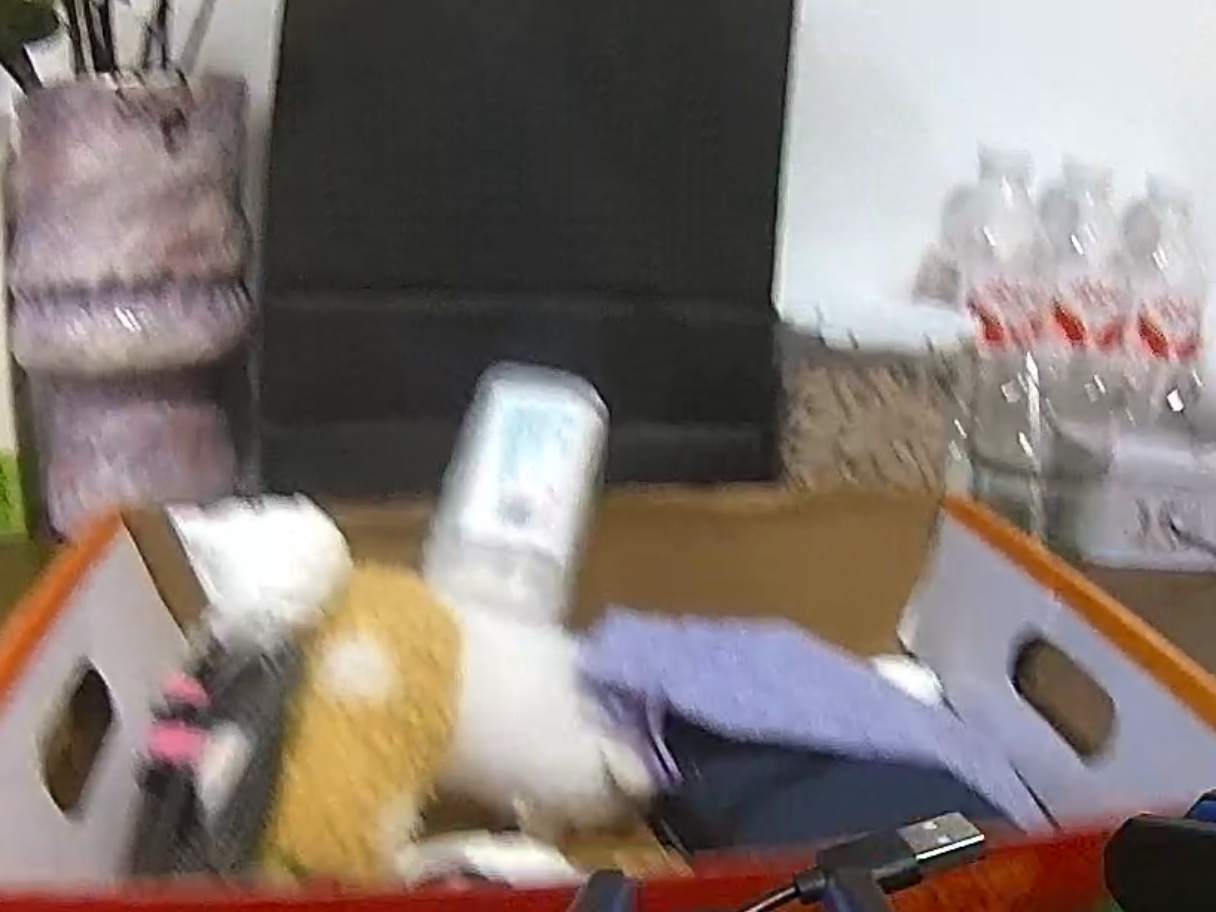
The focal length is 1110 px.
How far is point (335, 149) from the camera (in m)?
0.469
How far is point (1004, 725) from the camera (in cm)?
38.9
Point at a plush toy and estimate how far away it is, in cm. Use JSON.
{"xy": [387, 737], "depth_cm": 27.3}
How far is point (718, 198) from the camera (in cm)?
50.8
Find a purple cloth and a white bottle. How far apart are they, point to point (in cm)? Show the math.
Purple cloth: at (785, 692), depth ≈ 32.1 cm
White bottle: at (521, 490), depth ≈ 32.7 cm
Gap across the image ≈ 9.9 cm
Depth gap = 32.7 − 32.1 = 0.6 cm
Distance = √(gap across the image² + depth gap²) = √(9.9² + 0.6²) = 9.9 cm
